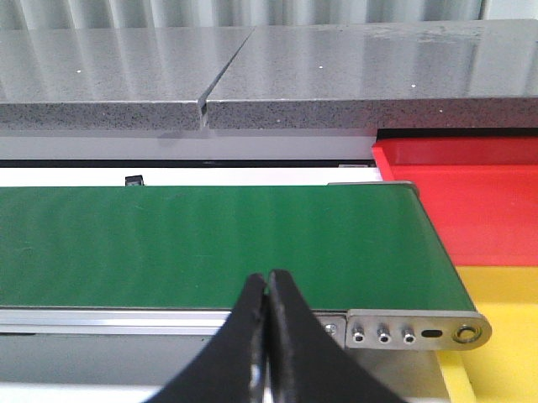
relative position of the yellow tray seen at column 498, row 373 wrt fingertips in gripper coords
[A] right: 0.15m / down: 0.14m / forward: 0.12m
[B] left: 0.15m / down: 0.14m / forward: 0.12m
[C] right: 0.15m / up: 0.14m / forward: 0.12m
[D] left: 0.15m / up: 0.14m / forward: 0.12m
A
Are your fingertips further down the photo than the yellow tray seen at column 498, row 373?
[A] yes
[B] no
B
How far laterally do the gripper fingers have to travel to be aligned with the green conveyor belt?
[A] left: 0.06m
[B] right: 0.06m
B
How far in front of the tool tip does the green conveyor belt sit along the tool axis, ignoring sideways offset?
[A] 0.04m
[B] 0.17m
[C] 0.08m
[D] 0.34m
B
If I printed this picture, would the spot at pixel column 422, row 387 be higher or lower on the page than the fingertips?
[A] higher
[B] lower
B
